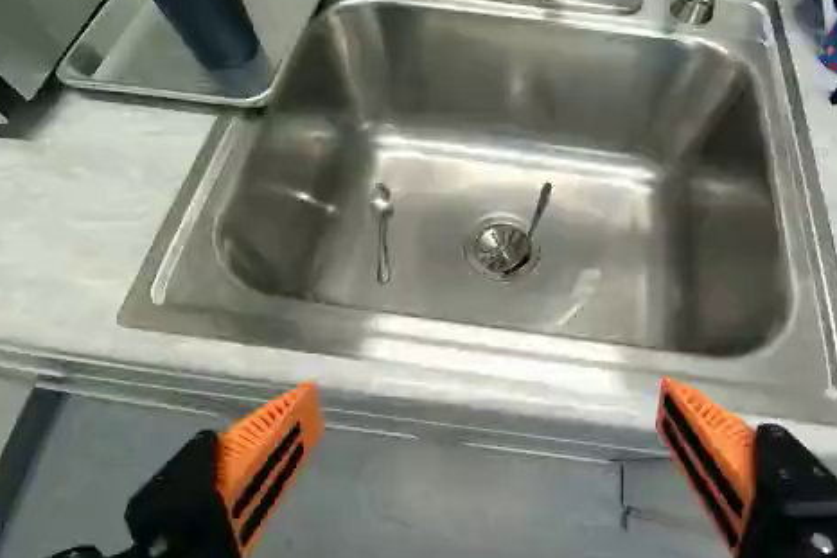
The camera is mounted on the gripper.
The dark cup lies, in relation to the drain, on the left side of it in the image.
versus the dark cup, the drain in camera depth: farther
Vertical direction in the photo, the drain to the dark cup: up.
